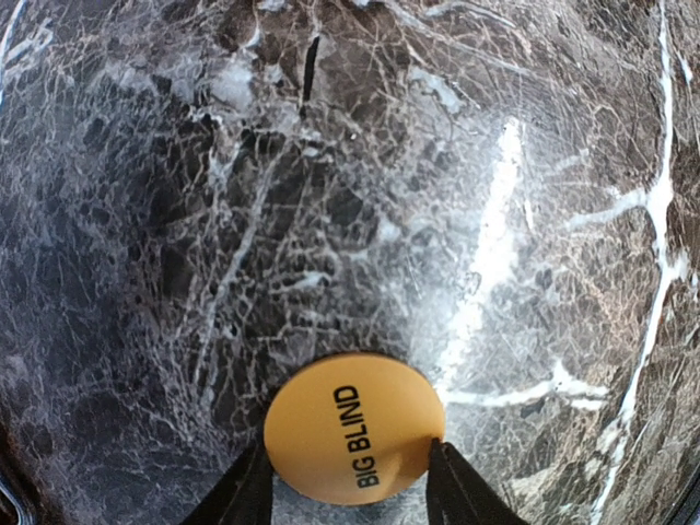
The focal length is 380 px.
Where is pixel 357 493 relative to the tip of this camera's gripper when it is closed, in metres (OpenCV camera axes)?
(0.002, 0.011, 0.001)

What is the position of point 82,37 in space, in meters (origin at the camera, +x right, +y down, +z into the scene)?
(-0.073, -0.064, 0.075)

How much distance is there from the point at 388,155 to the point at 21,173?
0.343 ft

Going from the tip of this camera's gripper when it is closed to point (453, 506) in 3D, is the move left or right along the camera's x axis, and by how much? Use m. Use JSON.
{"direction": "right", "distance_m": 0.024}

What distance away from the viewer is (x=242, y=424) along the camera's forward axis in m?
0.09

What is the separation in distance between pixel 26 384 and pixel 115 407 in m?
0.04

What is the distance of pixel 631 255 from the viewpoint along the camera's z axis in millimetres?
93

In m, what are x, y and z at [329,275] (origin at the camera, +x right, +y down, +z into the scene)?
(-0.003, 0.003, 0.089)

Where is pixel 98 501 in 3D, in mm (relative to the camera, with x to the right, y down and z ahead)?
(-86, 85, 96)

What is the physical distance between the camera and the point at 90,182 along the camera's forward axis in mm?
82

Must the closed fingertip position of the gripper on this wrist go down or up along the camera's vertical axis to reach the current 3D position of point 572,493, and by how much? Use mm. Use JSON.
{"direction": "down", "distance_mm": 34}

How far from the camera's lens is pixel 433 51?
0.08 m

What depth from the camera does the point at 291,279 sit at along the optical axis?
0.09 m

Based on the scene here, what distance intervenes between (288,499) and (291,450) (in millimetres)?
23

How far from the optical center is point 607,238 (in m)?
0.09

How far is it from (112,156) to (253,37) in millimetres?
47

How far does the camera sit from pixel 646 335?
0.10m

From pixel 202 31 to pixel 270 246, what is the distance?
5.8 centimetres

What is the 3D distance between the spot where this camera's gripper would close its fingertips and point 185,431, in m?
0.05

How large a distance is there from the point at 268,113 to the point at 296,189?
20 millimetres

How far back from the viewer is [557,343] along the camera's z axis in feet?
0.31

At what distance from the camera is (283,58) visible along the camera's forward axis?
8.1cm
